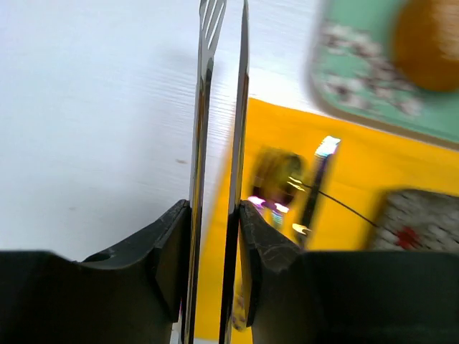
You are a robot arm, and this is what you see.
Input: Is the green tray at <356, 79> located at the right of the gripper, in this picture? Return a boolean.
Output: True
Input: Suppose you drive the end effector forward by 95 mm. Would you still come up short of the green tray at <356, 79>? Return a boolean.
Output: True
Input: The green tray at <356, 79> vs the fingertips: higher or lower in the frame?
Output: Higher
